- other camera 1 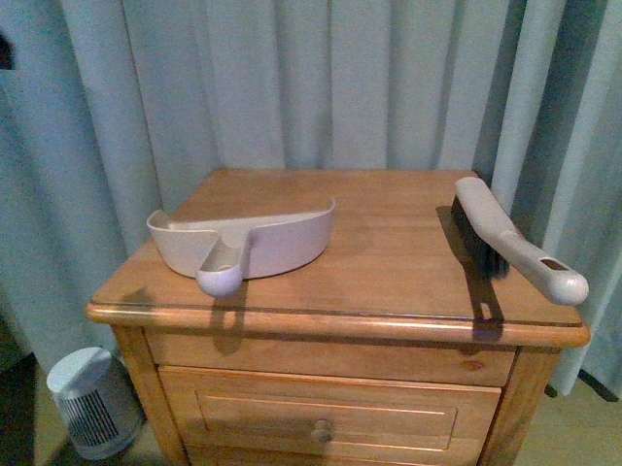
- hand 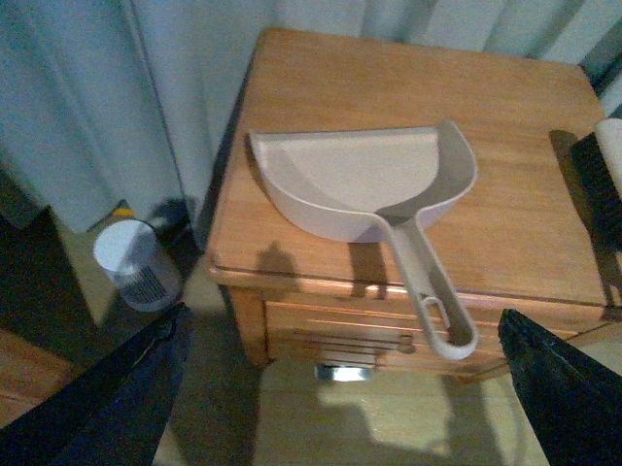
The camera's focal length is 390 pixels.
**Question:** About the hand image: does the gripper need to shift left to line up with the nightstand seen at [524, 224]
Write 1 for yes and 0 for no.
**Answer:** 0

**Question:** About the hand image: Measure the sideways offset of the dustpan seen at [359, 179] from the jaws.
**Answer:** Right 1.8 inches.

